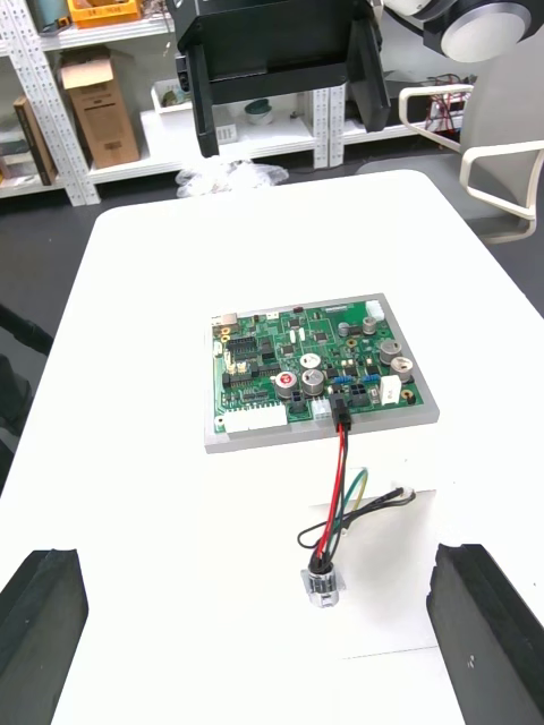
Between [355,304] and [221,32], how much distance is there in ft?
0.93

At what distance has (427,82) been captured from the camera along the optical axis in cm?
257.2

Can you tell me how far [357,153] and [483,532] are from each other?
242.1 cm

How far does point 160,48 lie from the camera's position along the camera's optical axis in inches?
83.06

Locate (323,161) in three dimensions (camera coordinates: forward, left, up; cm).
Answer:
(245.1, -30.6, 110.7)

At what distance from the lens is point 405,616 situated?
397mm

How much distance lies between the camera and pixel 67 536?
1.559 ft

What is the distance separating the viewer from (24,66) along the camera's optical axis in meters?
1.89

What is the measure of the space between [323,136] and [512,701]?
264.5 cm

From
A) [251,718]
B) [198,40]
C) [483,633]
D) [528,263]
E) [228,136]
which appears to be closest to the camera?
[483,633]

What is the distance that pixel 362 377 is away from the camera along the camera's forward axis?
1.317ft

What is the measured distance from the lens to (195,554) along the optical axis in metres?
0.45

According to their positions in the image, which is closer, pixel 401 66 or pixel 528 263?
pixel 528 263

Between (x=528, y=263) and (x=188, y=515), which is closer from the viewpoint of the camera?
(x=188, y=515)

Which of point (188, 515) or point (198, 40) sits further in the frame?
point (188, 515)

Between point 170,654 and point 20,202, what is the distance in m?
2.58

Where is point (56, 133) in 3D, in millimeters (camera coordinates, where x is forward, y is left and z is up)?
(2065, 994, 1071)

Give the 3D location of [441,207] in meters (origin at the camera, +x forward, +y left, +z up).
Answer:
(0.882, -0.346, 0.306)

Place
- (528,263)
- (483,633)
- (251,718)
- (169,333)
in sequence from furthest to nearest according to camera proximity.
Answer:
1. (528,263)
2. (169,333)
3. (251,718)
4. (483,633)

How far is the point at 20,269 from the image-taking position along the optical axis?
1.89m

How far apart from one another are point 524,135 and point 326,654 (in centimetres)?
135.8

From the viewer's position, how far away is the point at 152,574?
1.449 feet

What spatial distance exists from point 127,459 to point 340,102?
2.35 metres
